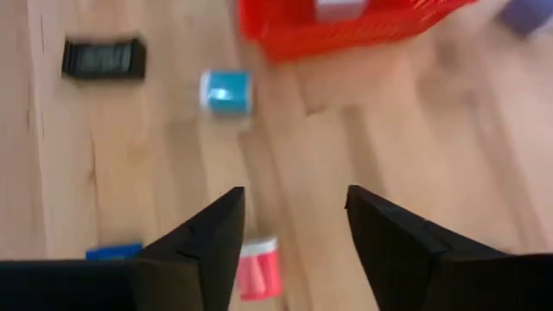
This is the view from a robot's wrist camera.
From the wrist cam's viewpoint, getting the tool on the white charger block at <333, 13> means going up.
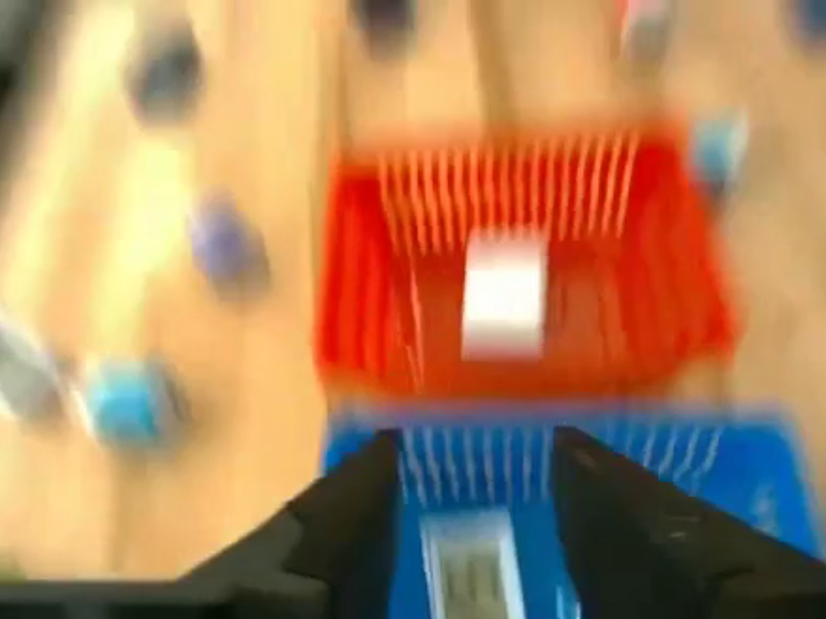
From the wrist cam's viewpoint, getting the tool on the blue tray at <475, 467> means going down.
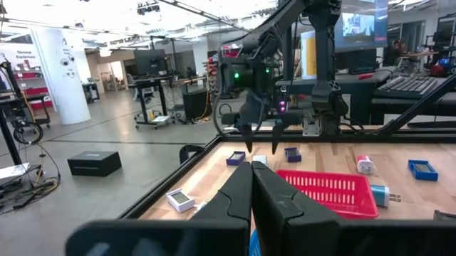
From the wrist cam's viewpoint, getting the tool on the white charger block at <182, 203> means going down.
